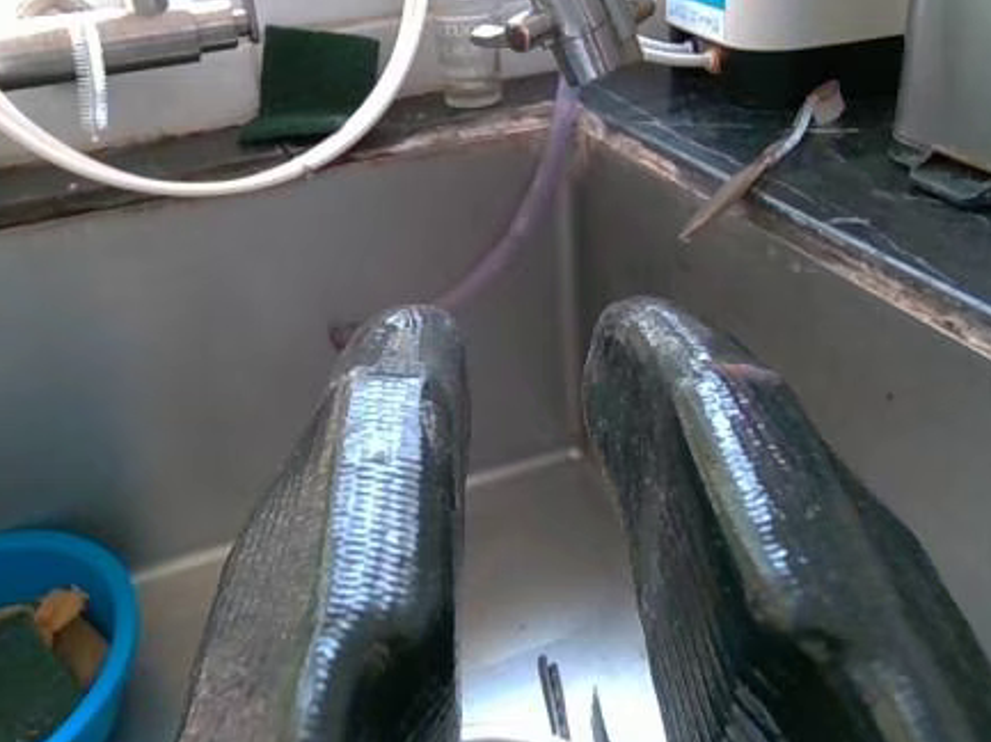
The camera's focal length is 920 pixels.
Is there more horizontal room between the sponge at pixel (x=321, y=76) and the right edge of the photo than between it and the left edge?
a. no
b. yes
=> b
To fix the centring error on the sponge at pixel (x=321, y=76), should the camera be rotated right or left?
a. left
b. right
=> a
